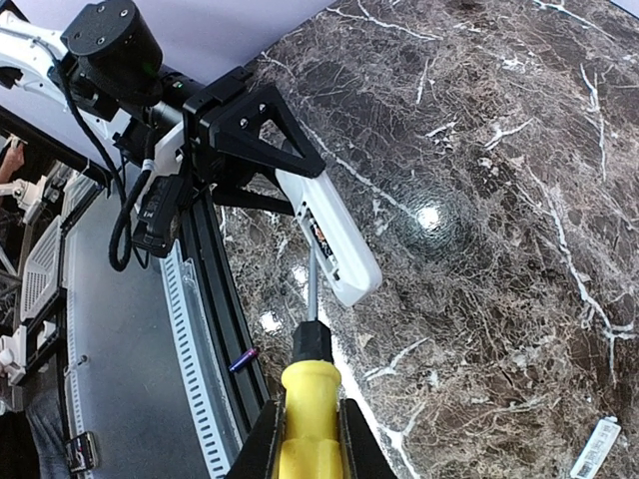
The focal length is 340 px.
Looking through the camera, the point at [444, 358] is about 28.2 cm away.
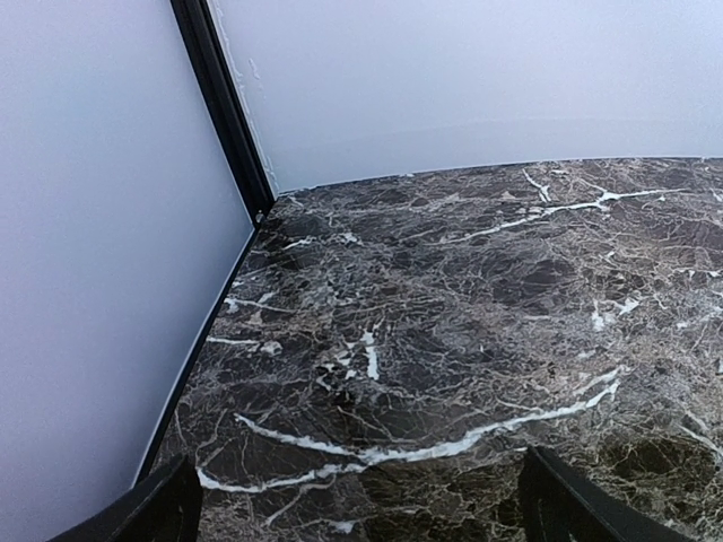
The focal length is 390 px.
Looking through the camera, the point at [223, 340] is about 27.8 cm away.
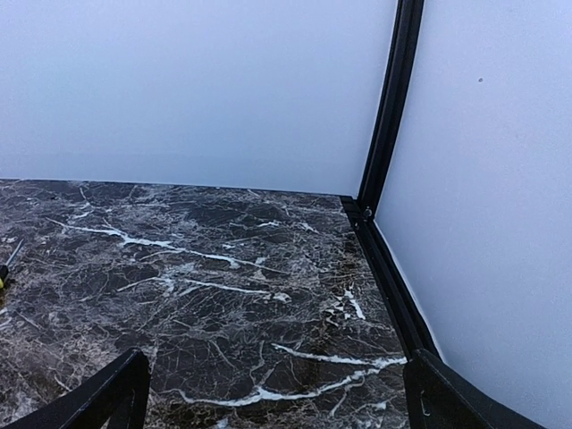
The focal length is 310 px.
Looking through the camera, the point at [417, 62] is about 37.4 cm away.
